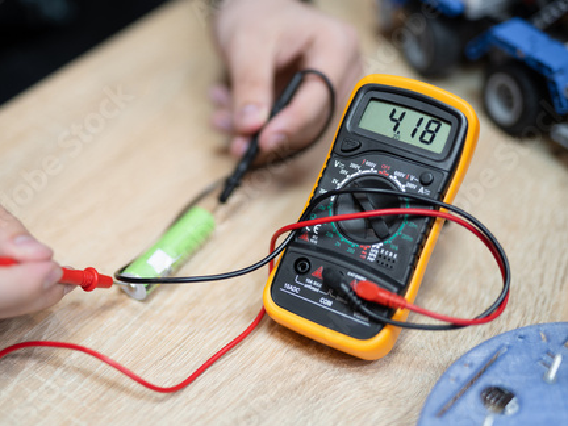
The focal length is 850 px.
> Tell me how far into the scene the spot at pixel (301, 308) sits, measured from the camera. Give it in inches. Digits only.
14.9
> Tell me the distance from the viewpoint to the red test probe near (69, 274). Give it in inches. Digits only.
14.4
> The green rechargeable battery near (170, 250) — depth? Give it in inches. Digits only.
16.3
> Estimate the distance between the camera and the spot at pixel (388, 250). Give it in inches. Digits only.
14.8
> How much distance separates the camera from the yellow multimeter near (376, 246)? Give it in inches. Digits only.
14.9
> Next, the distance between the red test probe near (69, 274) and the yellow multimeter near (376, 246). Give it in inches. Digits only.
5.3
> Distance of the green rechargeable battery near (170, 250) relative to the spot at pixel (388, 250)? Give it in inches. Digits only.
4.2
